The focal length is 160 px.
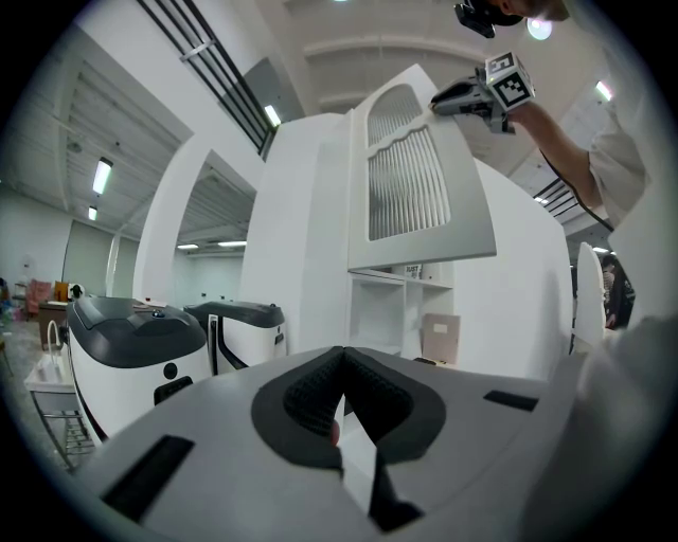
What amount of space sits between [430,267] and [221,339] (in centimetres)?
132.5

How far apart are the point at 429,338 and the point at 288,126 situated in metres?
3.141

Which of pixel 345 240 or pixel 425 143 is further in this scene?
pixel 345 240

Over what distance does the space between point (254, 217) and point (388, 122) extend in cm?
173.1

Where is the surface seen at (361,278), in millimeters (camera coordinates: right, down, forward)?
(53, 29, 420)

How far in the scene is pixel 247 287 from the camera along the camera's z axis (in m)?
1.505

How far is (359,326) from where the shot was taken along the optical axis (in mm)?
696

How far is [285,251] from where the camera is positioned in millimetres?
1458

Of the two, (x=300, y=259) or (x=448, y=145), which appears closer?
(x=448, y=145)

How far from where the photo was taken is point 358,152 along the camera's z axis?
16.54 inches

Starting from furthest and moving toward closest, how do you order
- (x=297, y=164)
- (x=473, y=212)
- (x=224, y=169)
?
1. (x=297, y=164)
2. (x=224, y=169)
3. (x=473, y=212)

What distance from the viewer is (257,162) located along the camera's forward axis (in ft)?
5.386

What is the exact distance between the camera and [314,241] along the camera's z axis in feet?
1.798

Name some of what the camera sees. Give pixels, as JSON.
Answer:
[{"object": "white cabinet", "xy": [507, 307]}]

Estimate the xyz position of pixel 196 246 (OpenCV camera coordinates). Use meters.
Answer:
(-4.843, -0.729, 4.256)

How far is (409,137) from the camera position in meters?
0.277

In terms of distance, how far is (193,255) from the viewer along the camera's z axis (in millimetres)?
5367

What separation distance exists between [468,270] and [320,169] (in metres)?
1.172
